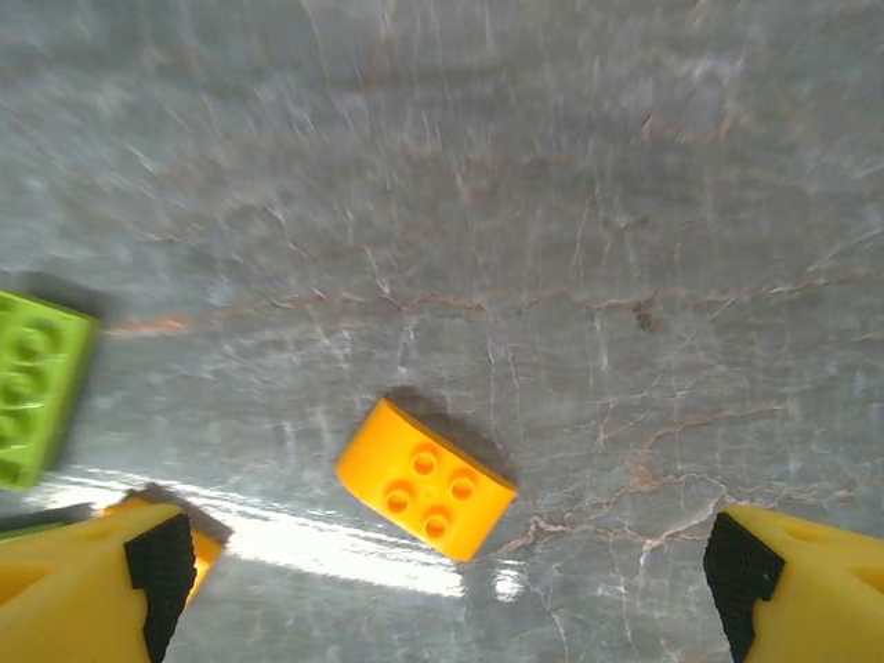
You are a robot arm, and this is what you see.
Seen from the camera, is the motion right or left when the hand shifts sideways from where the orange lego at pixel (397,466) is to where the green brick at pixel (44,337) is?
(A) right
(B) left
Answer: (B)
Say the green brick at pixel (44,337) is blown rightward. Does it drift toward the edge or the middle of the image?
(A) the middle
(B) the edge
Answer: (A)
